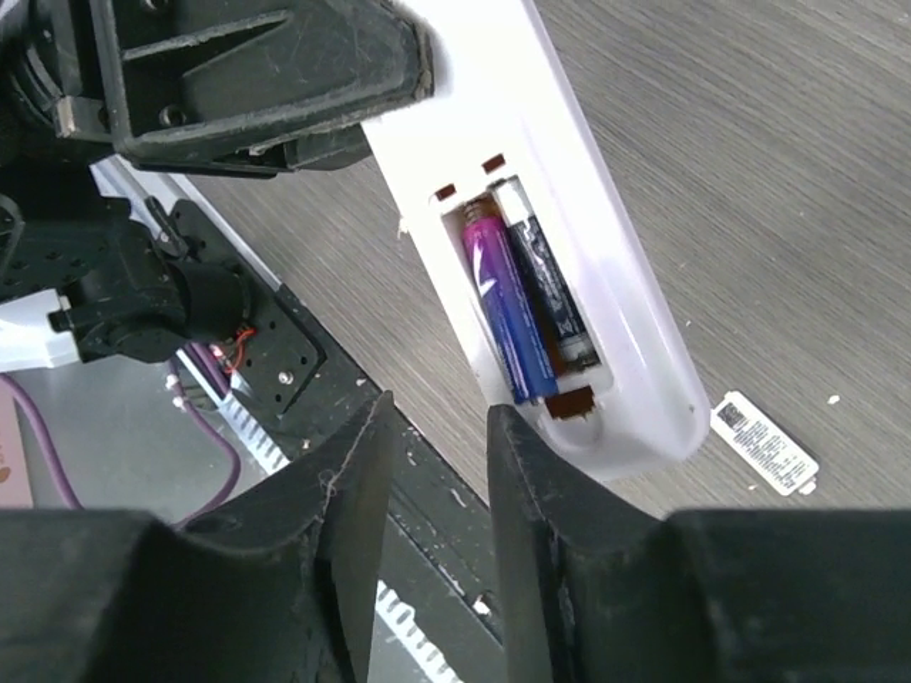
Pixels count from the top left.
What distance separates the small white label at <742, 426> from the camera? Depth: 331 mm.
What distance separates the thin dark battery at <528, 242> from the camera? Depth: 138 mm.
What distance separates the purple battery at <490, 256> from the camera? Depth: 140 mm.
left shift needed to align gripper with the purple battery at <490, 256>? Return a boolean. False
Determine the left-right offset of the small white label at <742, 426> from the fingertips. About 160 mm to the right, I think.
Which way should I jog the tool to line it up with the thin dark battery at <528, 242>, left or right? My answer: right.
